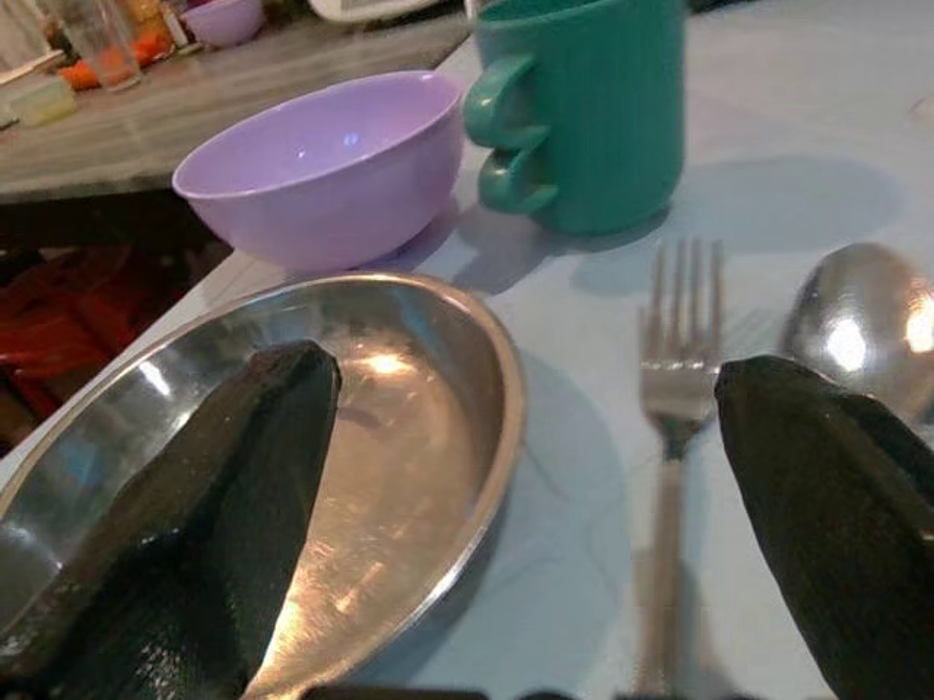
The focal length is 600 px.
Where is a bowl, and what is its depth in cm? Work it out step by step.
Pixel: (222, 22)
Edge pixels: (187, 23), (261, 23)
Apparent size = 261 - 187 = 74 px
True size: about 11.6 cm
Depth = focal length * true size / apparent size = 600 * 11.6 / 74 = 94.1 cm
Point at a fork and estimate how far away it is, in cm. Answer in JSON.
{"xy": [679, 365], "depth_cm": 17.5}
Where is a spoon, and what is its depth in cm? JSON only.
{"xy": [861, 320], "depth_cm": 15.7}
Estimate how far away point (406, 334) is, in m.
0.20
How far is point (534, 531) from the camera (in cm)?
15.5
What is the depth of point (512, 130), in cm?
20.2
